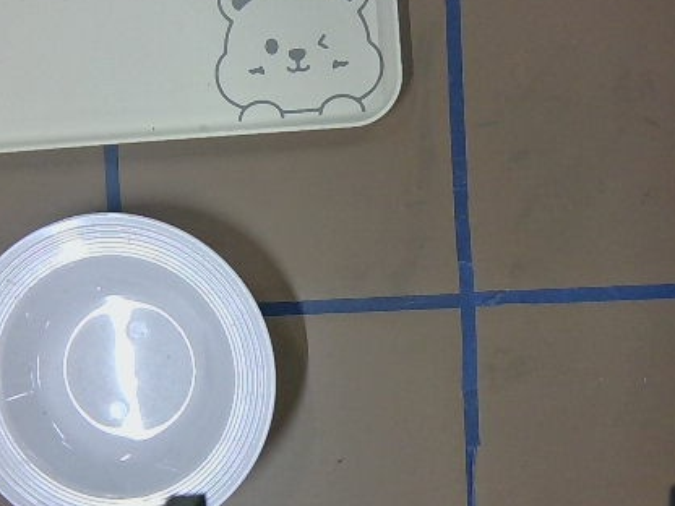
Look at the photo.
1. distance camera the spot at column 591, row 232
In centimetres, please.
50.2 centimetres.
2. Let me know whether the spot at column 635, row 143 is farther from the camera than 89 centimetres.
No.
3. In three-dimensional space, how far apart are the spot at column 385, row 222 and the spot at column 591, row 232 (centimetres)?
14.0 centimetres.
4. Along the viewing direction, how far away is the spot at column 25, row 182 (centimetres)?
54.1 centimetres.
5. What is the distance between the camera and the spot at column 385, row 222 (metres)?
0.516 metres.
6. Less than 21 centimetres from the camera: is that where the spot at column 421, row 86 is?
No.
